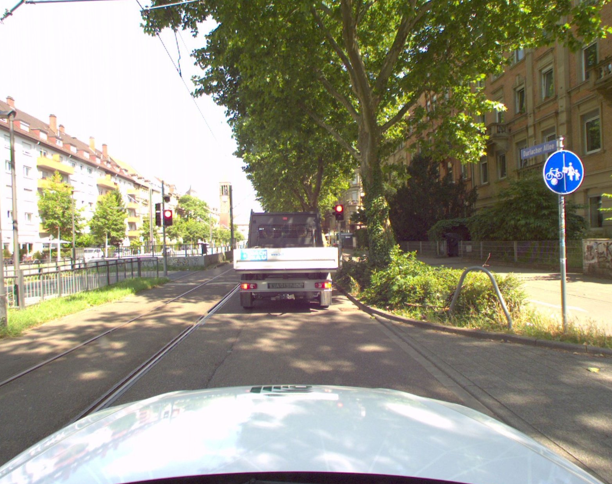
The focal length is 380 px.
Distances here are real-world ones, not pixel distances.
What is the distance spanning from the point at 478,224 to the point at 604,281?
29.6 ft

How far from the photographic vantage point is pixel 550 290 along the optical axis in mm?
9760

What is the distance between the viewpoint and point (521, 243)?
671 inches

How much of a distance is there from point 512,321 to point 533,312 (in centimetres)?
51

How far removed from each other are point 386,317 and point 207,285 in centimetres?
805

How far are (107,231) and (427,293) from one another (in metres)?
46.9

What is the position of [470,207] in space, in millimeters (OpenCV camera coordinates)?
(12955, -2717, 31389)

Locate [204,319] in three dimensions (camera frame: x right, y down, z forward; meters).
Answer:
(-2.06, 1.53, 7.43)

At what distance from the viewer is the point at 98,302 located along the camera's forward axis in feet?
30.3

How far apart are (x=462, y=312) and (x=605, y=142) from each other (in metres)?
17.5

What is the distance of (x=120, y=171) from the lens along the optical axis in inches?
2948

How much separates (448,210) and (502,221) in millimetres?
12826

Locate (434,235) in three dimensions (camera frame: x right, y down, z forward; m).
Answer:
(7.93, -0.39, 24.60)

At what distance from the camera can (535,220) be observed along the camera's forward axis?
48.3ft

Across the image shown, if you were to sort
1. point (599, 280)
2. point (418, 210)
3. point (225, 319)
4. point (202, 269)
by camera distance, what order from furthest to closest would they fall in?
point (418, 210) → point (202, 269) → point (599, 280) → point (225, 319)

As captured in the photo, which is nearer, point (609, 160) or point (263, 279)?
point (263, 279)

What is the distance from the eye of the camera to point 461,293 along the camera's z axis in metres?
7.14

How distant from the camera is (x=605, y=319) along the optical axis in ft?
21.6

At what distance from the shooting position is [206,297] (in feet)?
34.0

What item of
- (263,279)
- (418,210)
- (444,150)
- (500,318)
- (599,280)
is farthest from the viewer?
(418,210)

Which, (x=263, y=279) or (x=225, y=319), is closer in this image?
(x=225, y=319)

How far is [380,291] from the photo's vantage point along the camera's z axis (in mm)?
8655
